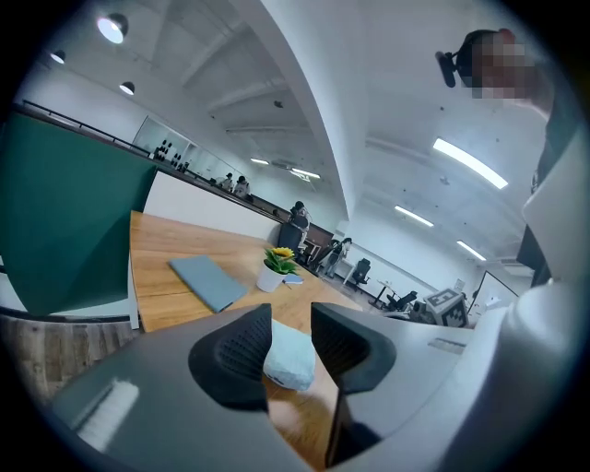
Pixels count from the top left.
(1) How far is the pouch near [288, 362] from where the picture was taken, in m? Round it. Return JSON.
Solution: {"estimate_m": 0.2}
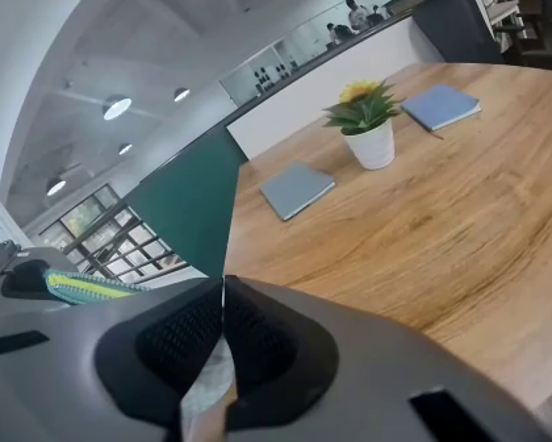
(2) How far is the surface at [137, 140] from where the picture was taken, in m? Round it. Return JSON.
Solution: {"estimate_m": 4.2}
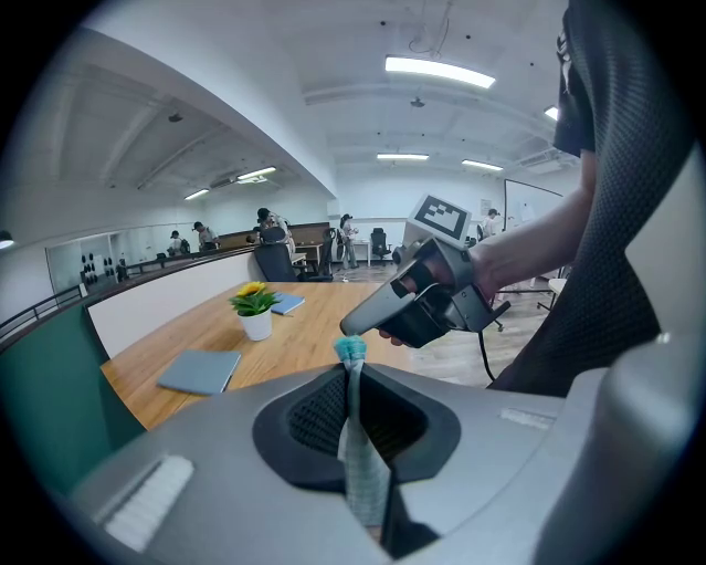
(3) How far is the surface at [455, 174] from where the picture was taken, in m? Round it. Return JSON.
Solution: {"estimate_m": 4.0}
